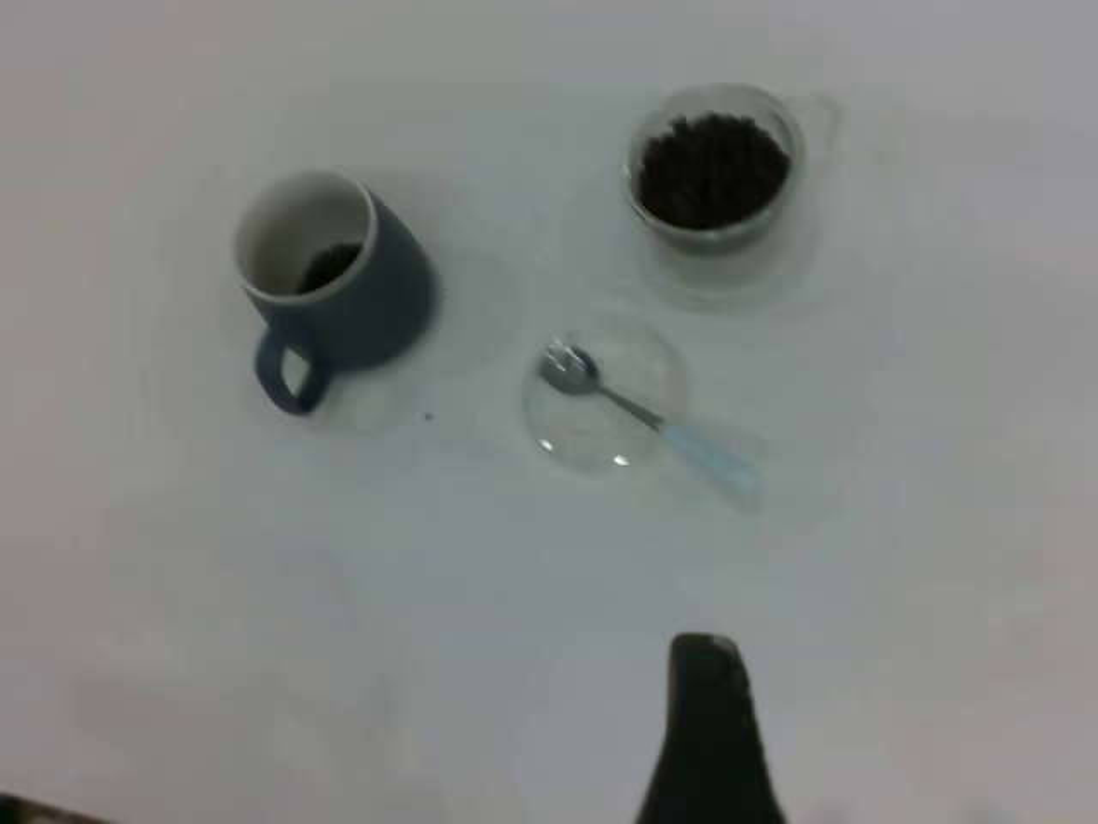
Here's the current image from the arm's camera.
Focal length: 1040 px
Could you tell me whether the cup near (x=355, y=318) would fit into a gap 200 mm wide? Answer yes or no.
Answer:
yes
